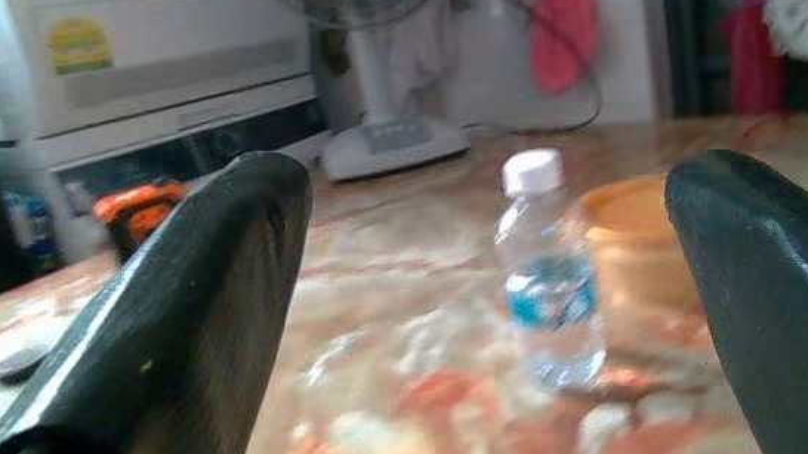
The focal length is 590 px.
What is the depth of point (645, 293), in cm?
40.5
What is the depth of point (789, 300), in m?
0.068
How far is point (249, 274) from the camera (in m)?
0.074
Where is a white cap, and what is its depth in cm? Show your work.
Location: (530, 172)
Endpoints: (504, 177), (561, 168)
Size in pixels = √((561 − 504)² + (177 − 168)²) = 58 px
True size ≈ 3.2 cm
Distance from the camera = focal length × true size ÷ size in pixels = 590 × 3.2 ÷ 58 = 32.6 cm
